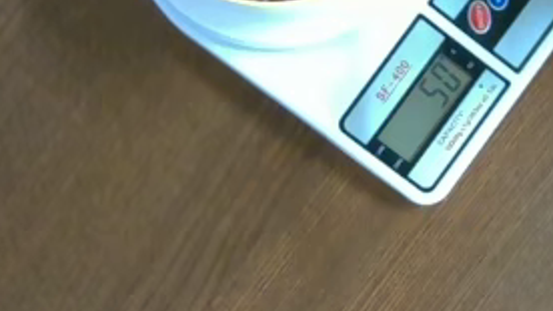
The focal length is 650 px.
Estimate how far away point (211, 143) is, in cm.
33.4
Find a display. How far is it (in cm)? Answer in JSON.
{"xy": [431, 99], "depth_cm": 31.2}
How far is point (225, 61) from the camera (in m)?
0.314
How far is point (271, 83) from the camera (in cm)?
31.1
